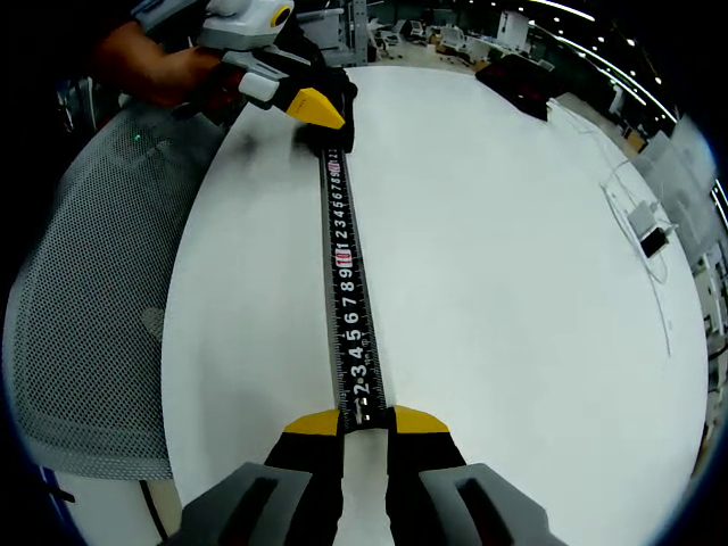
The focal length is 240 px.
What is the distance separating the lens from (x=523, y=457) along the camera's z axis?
0.105m

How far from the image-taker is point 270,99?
14.7 centimetres

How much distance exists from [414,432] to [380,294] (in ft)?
0.292

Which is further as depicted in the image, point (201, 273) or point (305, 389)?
point (201, 273)

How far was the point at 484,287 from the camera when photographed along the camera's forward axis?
15.2 cm

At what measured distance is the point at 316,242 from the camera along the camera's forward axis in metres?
0.167

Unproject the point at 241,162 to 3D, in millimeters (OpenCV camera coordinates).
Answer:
(-137, -140, 214)

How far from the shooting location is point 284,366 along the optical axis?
135 mm

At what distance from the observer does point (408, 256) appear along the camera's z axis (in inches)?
6.35

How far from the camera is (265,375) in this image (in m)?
0.133

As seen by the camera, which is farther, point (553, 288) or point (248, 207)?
point (248, 207)

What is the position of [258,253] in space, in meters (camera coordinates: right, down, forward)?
(-0.080, -0.027, 0.166)

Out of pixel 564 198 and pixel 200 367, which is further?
pixel 564 198

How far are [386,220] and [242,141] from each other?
0.740ft

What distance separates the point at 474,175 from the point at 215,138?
0.365 meters

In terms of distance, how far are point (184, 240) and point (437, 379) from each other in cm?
23.7

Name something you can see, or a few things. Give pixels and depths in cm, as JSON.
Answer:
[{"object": "blade", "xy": [345, 263], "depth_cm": 14.7}]

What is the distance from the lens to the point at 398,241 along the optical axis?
16.6 cm
